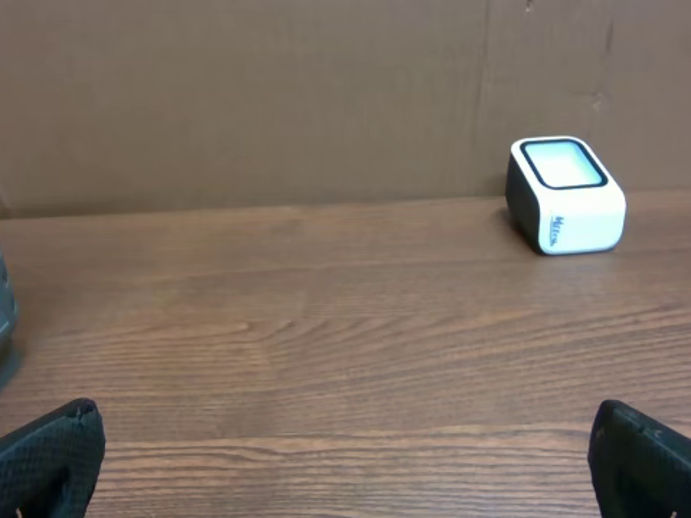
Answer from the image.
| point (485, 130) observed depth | 59.3 cm |
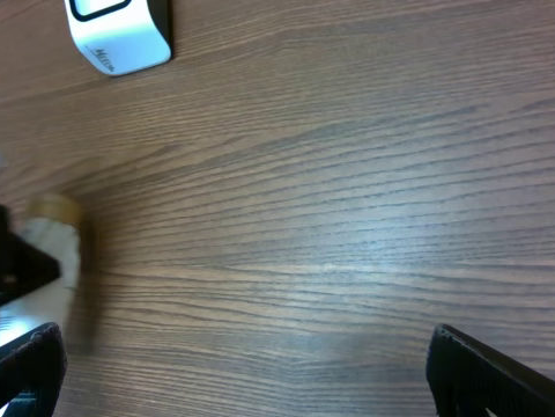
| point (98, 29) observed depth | 34.2 cm |
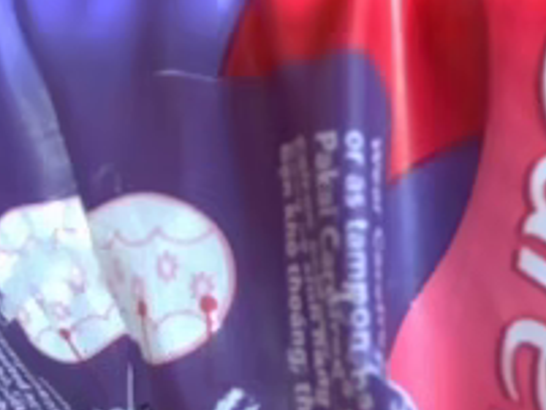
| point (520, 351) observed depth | 5.9 cm |
